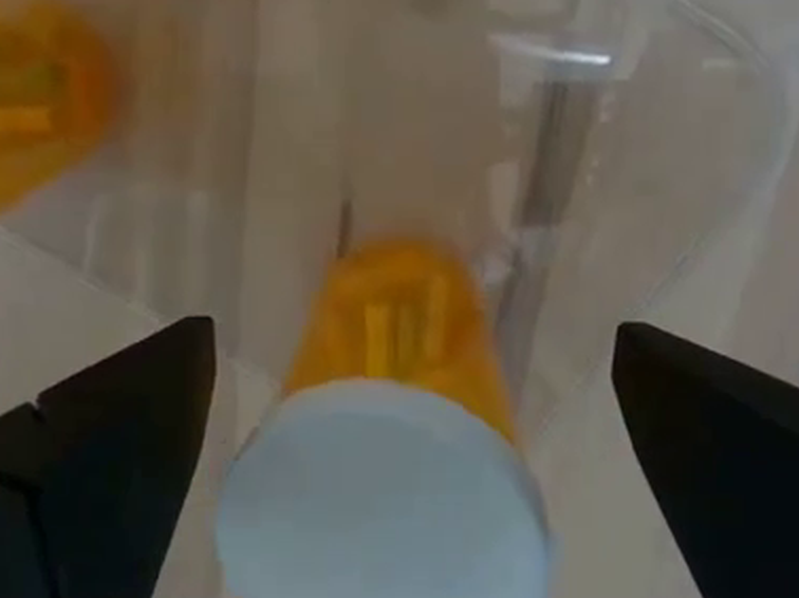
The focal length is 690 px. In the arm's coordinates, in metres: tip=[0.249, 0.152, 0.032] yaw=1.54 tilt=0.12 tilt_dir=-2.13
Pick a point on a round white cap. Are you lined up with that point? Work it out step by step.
Round white cap: pixel (383, 455)
Going straight down, the gripper lands at: (430, 358)
Error right in the image ≈ -0.005 m
Error up in the image ≈ -0.001 m
Image right, in the arm's axes = (cos(yaw), sin(yaw)) = (cos(1.54), sin(1.54)) = (0.031, 1.000)
Image up, in the arm's axes = (-sin(yaw), cos(yaw)) = (-1.000, 0.031)
Move = error right · image right + error up · image up = -0.005 · (0.031, 1.000) + (-0.001) · (-1.000, 0.031) = (0.001, -0.005) m
New position = tip + move = (0.249, 0.152) + (0.001, -0.005) = (0.250, 0.147) m
Length of the move = √(0.001² + (-0.005)²) = 0.005 m
Lined up (within 0.02 m)? 0.005 < 0.02, so yes
